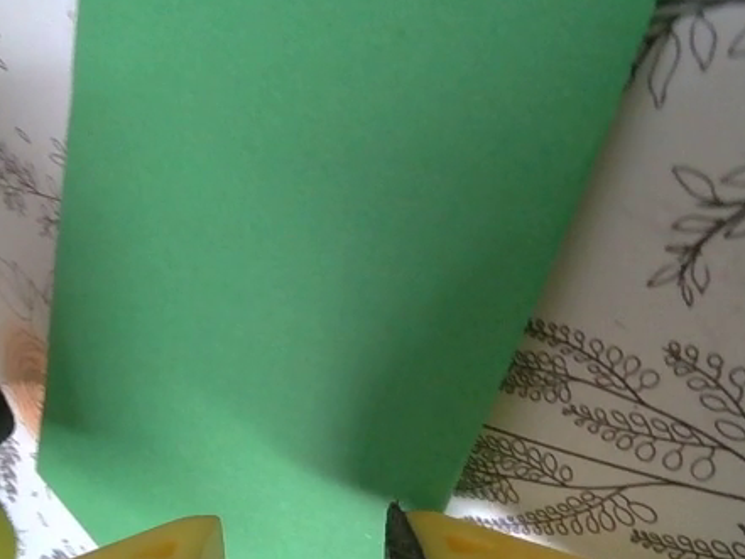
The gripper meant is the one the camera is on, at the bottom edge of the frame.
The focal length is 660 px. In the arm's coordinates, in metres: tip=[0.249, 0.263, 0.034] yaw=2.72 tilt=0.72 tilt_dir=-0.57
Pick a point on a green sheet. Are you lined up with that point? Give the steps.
Green sheet: at (331, 174)
Going straight down, the gripper lands at: (369, 494)
Offset right in the image: about -0.009 m
Offset up in the image: about 0.049 m
Image right, in the arm's axes = (cos(yaw), sin(yaw)) = (cos(2.72), sin(2.72)) = (-0.912, 0.409)
Image up, in the arm's axes = (-sin(yaw), cos(yaw)) = (-0.409, -0.912)
Move = offset right * image right + offset up * image up = -0.009 * (-0.912, 0.409) + 0.049 * (-0.409, -0.912) = (-0.012, -0.048) m
New position = tip + move = (0.249, 0.263) + (-0.012, -0.048) = (0.237, 0.215) m
Distance to move = sqrt((-0.012)^2 + (-0.048)^2) = 0.049 m
Lined up (within 0.02 m)? 0.049 >= 0.02, so no
